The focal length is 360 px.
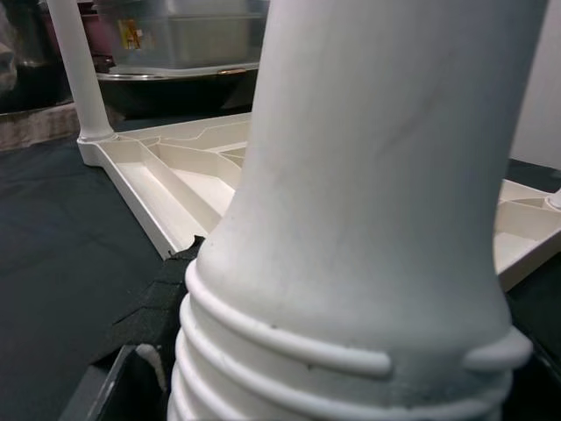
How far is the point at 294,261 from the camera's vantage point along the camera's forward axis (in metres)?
0.06

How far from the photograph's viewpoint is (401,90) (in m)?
0.06

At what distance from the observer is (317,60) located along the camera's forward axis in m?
0.06

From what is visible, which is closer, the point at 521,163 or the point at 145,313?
the point at 145,313

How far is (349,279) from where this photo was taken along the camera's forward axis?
0.199 ft

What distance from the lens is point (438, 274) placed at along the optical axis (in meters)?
0.06

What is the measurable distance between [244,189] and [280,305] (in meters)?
0.02

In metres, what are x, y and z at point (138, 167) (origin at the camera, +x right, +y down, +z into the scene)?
(-0.197, -0.056, 0.483)

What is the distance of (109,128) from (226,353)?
53.9cm

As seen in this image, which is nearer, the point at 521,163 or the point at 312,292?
the point at 312,292

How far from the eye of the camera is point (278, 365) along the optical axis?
58 millimetres

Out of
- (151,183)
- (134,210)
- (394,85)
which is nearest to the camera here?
(394,85)

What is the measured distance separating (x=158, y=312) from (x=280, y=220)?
0.03 meters

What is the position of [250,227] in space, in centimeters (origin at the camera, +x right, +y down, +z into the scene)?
(-0.6, 0.3, 6.6)

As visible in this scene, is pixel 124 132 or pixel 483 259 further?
pixel 124 132

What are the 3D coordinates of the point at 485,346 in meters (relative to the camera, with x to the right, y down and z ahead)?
(0.034, 0.023, 0.061)

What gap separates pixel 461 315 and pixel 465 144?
0.095 feet

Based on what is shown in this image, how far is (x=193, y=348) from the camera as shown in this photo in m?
0.07

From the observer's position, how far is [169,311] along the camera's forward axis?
7.2 cm

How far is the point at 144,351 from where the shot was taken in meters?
0.07

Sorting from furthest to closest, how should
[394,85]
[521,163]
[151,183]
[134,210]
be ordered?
1. [521,163]
2. [151,183]
3. [134,210]
4. [394,85]

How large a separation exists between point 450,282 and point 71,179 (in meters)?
0.51

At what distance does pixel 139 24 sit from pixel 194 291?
775mm
